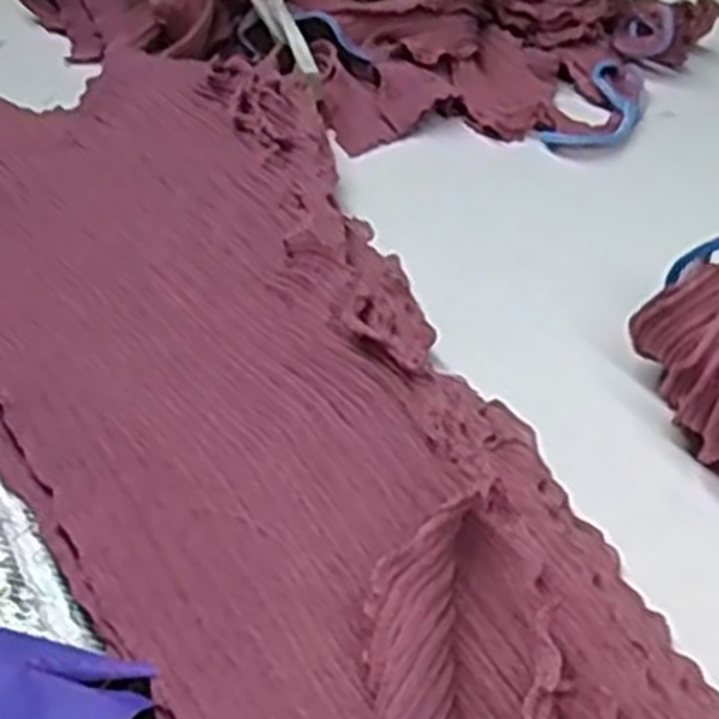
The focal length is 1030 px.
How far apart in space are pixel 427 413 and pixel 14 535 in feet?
0.50

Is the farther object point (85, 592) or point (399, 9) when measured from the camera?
point (399, 9)

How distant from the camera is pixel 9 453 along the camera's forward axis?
0.39 meters

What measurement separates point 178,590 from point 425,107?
0.33 metres

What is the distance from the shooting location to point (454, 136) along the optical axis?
0.57 meters

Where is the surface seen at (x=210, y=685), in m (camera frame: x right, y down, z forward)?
(-0.043, 0.092, 0.305)

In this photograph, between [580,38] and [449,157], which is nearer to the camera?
[449,157]

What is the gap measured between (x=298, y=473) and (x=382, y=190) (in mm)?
213

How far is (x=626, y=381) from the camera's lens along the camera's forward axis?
43.3cm

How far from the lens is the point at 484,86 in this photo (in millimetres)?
584

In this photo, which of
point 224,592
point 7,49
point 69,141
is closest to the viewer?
point 224,592

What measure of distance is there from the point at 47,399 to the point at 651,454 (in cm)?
22.6

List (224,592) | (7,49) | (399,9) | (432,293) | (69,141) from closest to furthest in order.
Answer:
(224,592) → (432,293) → (69,141) → (399,9) → (7,49)

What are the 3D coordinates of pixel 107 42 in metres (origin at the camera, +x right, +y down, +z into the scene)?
(-0.159, -0.200, 0.629)

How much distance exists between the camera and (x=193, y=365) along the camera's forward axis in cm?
39.7

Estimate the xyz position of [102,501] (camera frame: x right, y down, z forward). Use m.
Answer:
(-0.086, 0.047, 0.349)

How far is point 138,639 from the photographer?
32.1cm

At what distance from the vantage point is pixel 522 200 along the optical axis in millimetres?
525

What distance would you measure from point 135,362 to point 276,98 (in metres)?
0.18

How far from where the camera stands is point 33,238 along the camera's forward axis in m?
0.46

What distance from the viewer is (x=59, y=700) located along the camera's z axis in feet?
0.83

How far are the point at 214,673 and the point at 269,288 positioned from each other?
168 mm

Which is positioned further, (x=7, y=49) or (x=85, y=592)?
(x=7, y=49)
